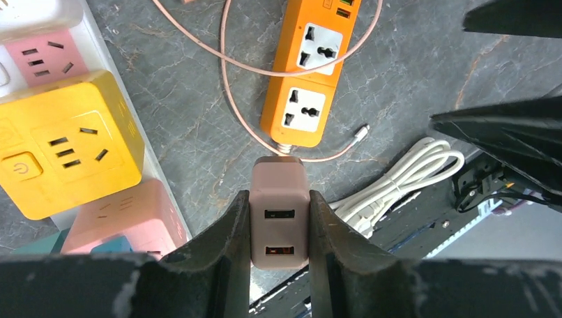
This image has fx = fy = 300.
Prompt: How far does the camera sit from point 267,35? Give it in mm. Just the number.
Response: 251

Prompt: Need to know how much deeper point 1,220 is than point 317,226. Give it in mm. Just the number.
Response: 129

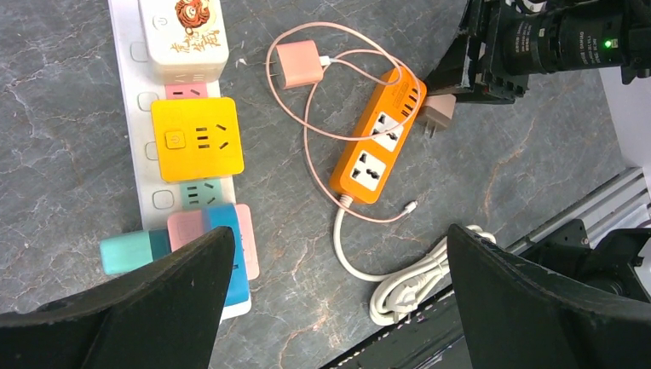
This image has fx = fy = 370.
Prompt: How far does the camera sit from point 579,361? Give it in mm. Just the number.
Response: 63

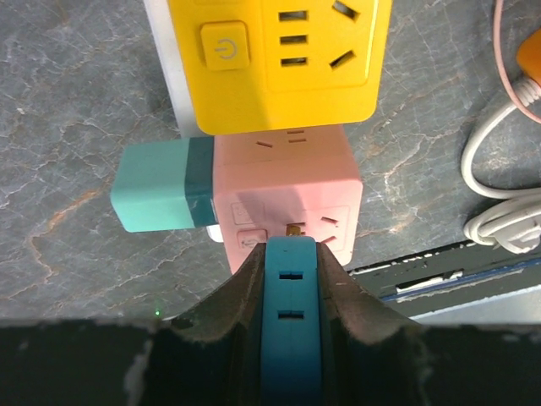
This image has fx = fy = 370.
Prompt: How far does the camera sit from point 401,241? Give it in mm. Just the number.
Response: 317

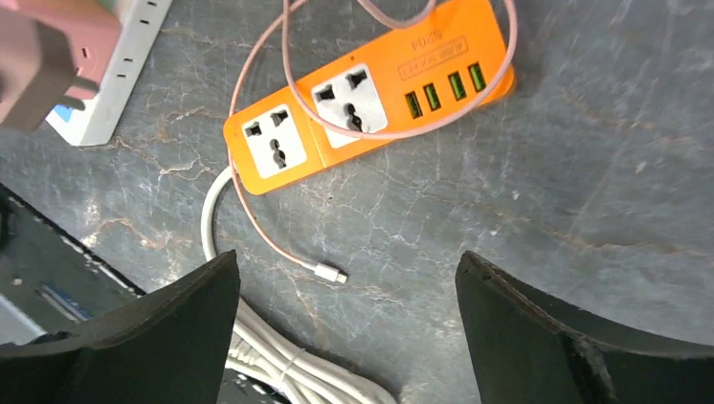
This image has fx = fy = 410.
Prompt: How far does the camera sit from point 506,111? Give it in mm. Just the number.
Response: 215

